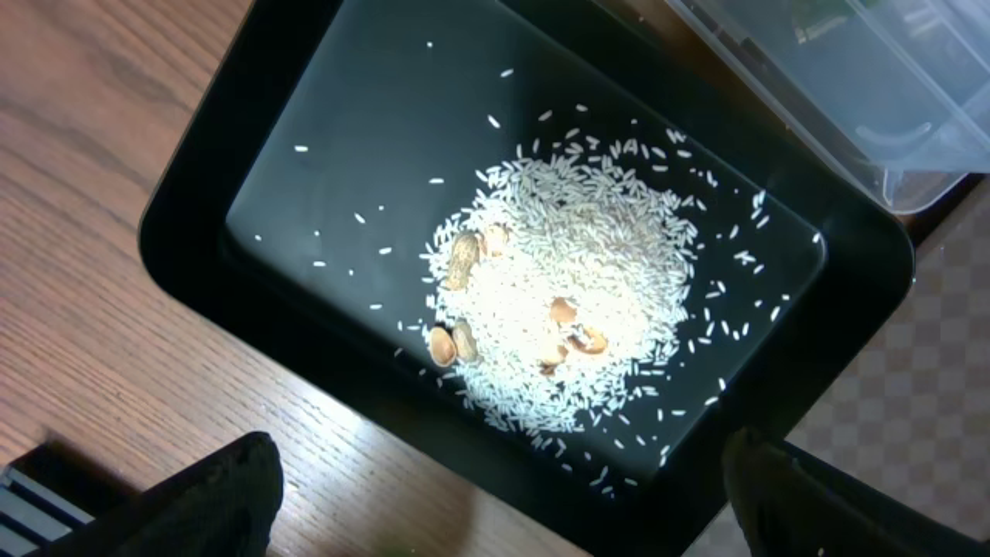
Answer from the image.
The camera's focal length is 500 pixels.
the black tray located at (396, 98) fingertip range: 0.179 m.
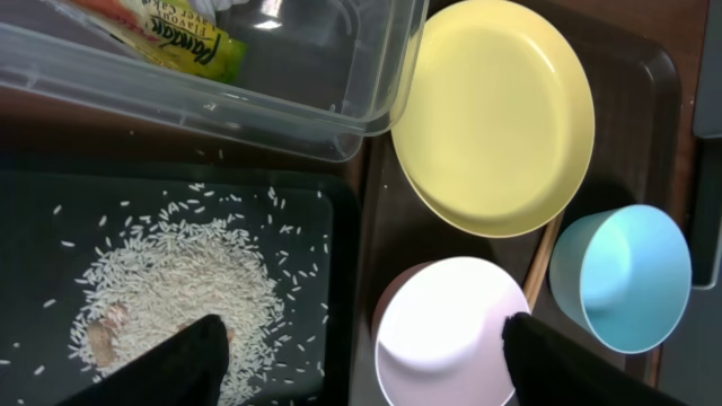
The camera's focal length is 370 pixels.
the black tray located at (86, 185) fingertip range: 0.219 m.
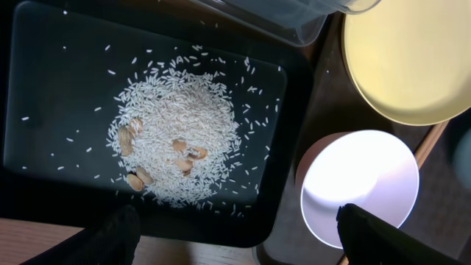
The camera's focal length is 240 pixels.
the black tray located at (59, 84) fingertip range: 0.215 m.
